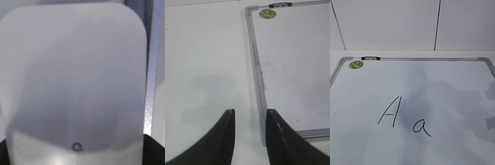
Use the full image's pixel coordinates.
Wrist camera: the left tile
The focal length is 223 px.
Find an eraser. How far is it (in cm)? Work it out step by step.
Pixel: (69, 82)
Edge pixels: (2, 110), (143, 110)
Apparent size = 143 - 2 = 141 px
Actual size: about 5.9 cm
Distance from the camera = focal length * actual size / apparent size = 223 * 5.9 / 141 = 9.3 cm
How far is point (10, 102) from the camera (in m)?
0.090
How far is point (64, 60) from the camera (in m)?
0.086
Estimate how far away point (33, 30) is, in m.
0.083
